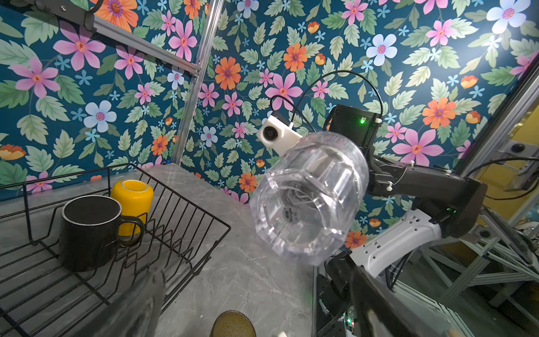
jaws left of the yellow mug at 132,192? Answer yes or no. No
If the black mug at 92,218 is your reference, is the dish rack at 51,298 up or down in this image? Down
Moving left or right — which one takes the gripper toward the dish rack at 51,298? Left
